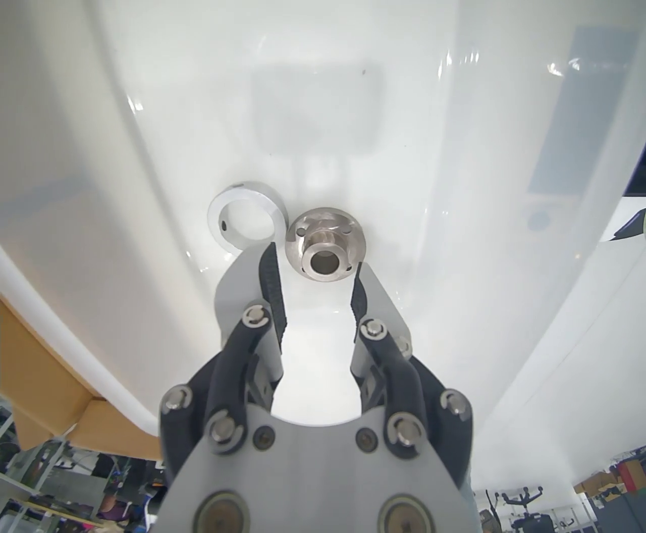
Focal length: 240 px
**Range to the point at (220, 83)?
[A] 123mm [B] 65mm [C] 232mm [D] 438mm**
A

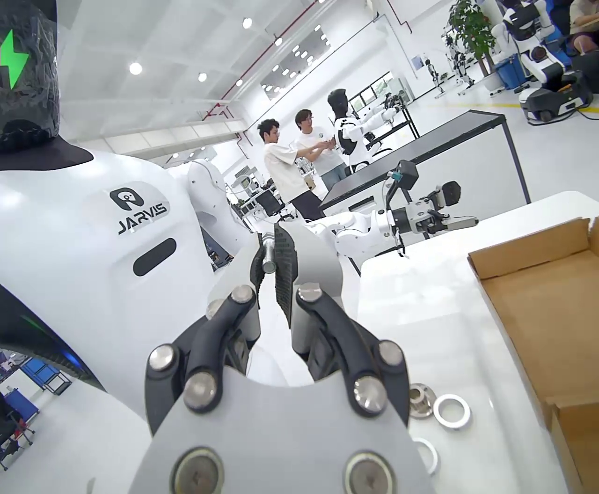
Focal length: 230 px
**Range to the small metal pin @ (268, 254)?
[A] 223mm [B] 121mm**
B

